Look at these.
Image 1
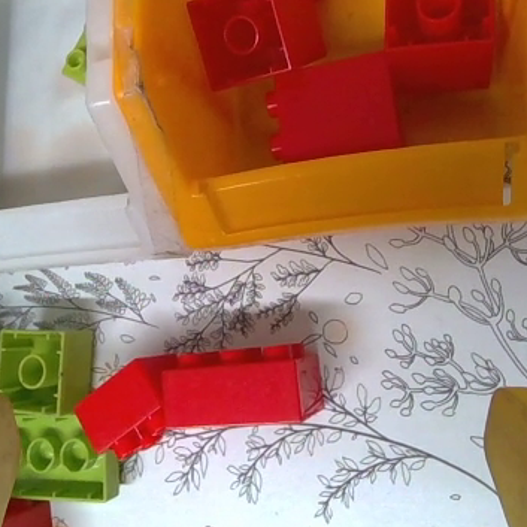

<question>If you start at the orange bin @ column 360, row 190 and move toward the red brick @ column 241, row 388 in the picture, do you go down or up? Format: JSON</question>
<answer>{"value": "down"}</answer>
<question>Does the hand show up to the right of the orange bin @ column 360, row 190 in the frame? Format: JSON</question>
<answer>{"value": false}</answer>
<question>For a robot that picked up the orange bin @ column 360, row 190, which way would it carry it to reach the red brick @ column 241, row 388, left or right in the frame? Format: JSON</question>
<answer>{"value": "left"}</answer>
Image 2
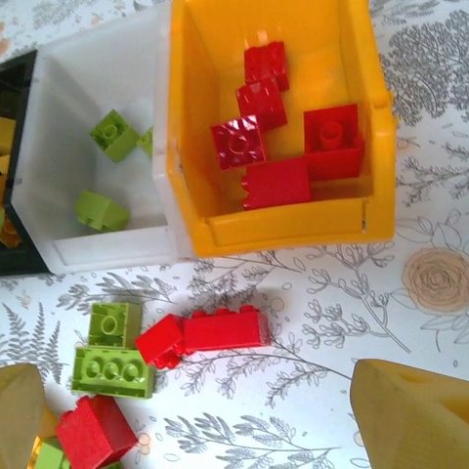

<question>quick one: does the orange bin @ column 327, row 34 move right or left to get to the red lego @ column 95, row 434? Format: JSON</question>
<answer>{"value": "left"}</answer>
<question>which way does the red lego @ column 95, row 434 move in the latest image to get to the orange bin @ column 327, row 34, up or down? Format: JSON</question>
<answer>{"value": "up"}</answer>
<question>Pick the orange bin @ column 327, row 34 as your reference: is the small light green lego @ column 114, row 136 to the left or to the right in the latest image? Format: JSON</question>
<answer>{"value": "left"}</answer>
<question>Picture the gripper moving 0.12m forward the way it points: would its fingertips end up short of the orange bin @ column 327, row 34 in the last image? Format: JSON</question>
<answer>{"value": true}</answer>
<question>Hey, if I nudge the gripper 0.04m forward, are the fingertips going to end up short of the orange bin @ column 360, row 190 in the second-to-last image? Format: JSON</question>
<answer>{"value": true}</answer>
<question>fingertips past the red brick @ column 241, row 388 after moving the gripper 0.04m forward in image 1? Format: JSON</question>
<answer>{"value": false}</answer>
